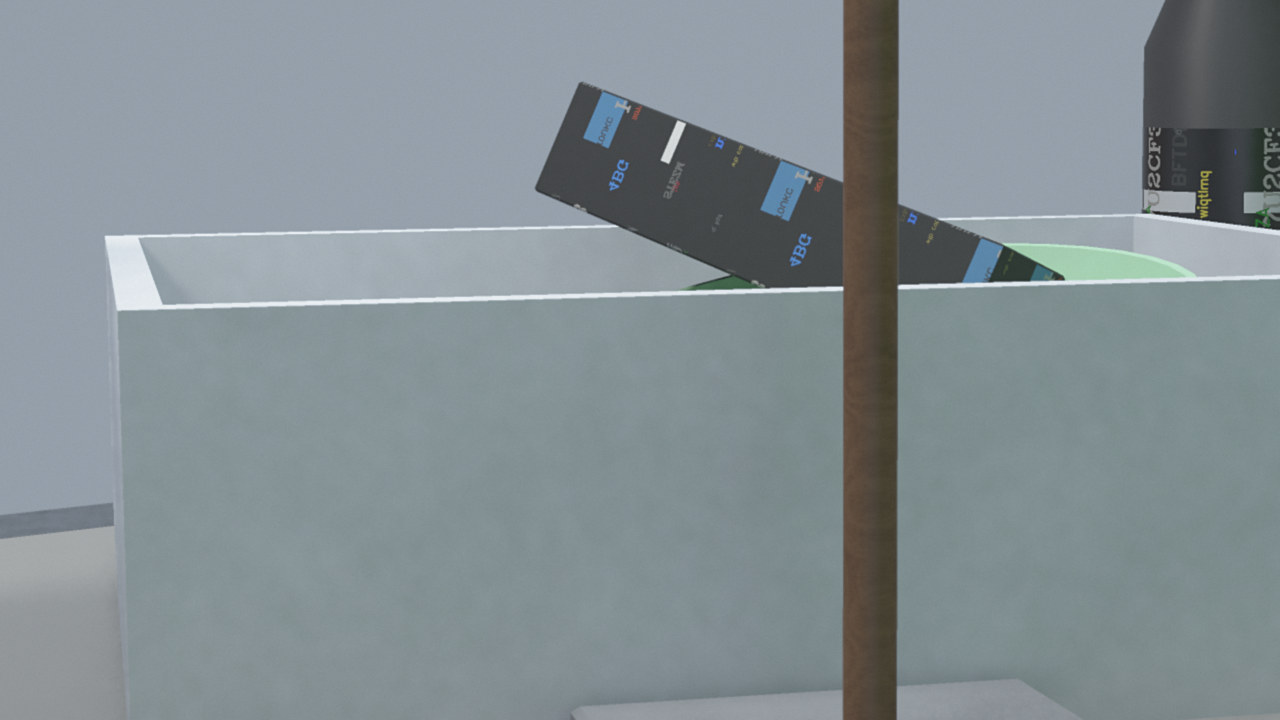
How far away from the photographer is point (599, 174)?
0.87m

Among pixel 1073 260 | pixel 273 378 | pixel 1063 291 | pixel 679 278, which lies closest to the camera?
pixel 273 378

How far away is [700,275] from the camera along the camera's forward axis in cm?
95.5

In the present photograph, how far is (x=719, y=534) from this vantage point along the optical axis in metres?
0.67

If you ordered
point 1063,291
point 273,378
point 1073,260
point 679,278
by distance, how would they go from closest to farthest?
point 273,378 < point 1063,291 < point 1073,260 < point 679,278

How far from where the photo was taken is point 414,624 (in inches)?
25.63

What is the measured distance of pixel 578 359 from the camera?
65.3cm

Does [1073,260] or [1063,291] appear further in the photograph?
[1073,260]

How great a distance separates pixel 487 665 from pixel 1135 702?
17.9 centimetres

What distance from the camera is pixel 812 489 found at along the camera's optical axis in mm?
670

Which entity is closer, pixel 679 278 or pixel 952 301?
pixel 952 301

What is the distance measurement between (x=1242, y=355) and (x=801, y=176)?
0.605 ft

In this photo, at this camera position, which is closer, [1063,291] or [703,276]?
[1063,291]

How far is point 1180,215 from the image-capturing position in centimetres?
114.0

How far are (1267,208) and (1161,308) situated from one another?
46.9 centimetres

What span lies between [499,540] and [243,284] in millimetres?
296

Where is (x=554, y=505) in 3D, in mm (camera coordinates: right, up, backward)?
(-22, -37, -655)

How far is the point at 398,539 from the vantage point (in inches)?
25.50

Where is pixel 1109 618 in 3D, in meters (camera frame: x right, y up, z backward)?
(0.127, -0.070, -0.691)

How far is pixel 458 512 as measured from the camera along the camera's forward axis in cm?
65.0

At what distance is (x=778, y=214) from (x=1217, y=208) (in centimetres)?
36.8

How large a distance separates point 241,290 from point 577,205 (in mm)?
132

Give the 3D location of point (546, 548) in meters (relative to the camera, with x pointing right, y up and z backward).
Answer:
(-0.024, -0.048, -0.656)
